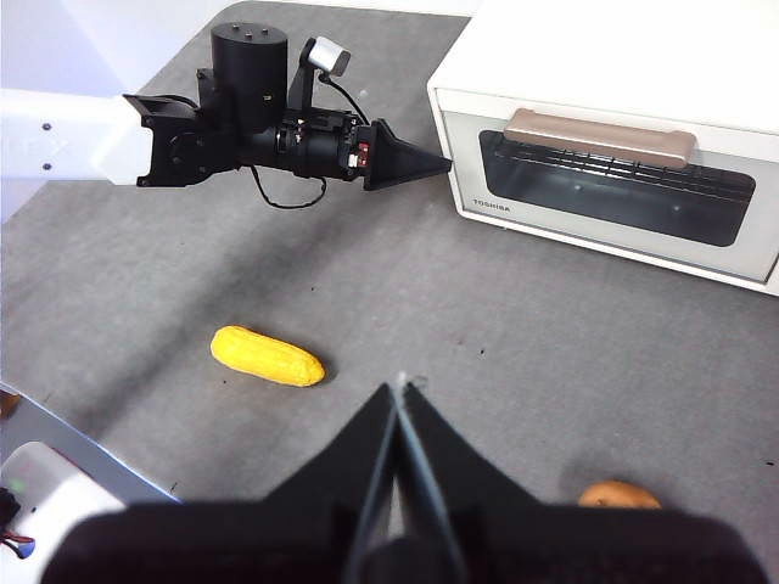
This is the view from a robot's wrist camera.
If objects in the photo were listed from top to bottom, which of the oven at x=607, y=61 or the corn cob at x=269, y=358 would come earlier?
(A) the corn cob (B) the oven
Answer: B
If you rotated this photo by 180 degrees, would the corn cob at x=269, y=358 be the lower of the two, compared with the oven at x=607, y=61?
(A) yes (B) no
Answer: B
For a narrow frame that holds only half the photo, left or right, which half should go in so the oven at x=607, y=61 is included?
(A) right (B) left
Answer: A
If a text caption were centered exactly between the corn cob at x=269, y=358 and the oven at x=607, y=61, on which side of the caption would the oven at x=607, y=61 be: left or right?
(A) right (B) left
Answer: A
